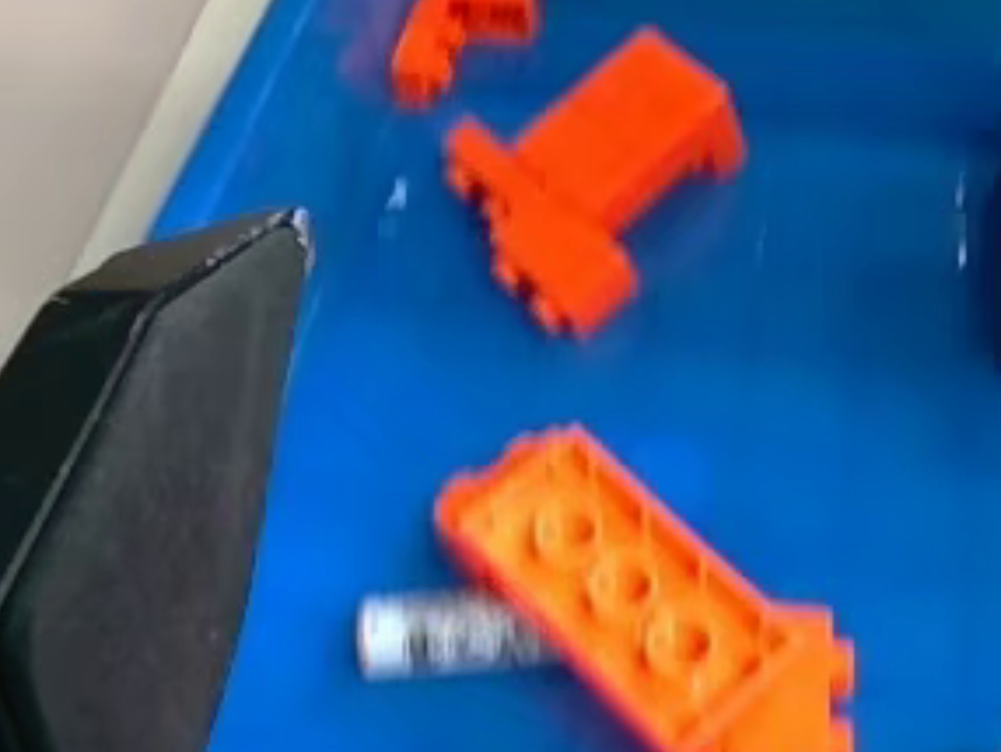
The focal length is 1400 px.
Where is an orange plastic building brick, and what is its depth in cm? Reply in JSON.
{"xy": [652, 603], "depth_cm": 23.3}
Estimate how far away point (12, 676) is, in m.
0.059
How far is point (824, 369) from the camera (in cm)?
29.3
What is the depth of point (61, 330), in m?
0.074
